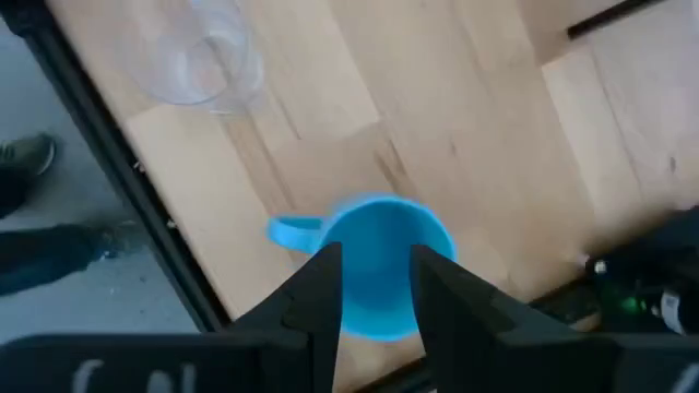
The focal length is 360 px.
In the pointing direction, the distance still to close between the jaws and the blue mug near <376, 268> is 9.1 centimeters.
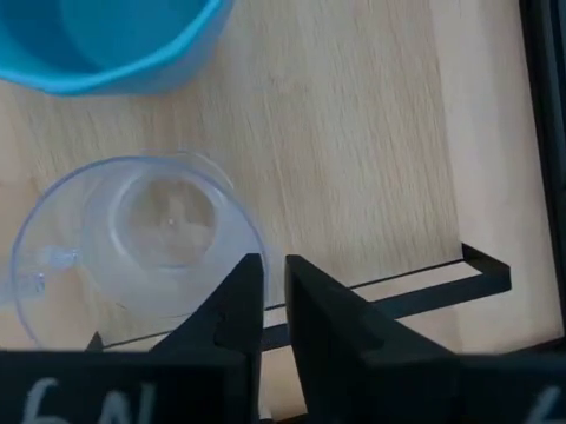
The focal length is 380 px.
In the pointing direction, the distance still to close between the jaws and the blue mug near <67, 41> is 8.1 centimeters.
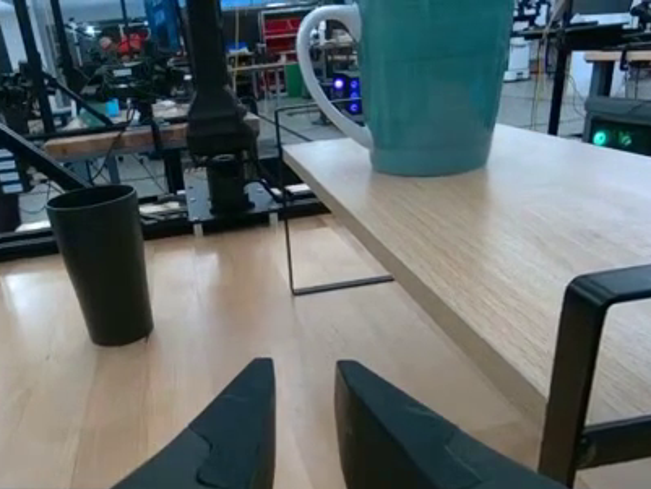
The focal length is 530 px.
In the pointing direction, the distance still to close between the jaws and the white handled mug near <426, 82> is 22.9 centimeters.
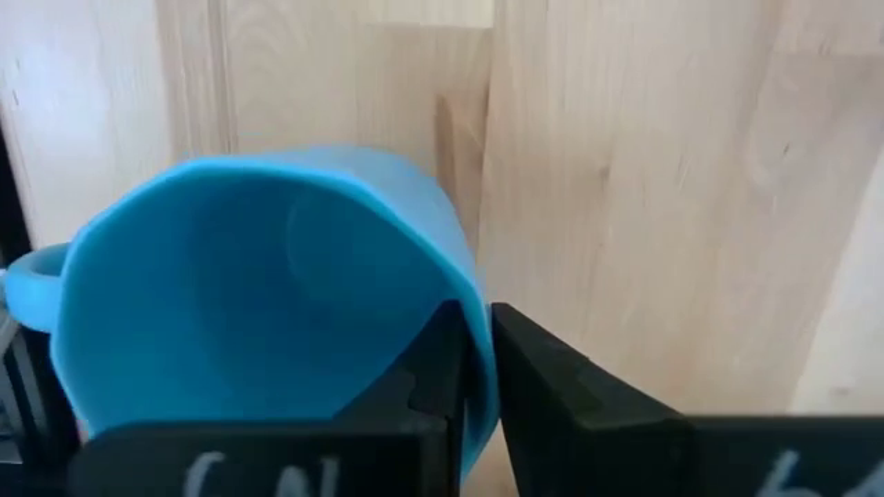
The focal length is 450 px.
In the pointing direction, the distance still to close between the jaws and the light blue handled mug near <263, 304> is 3.1 centimeters.
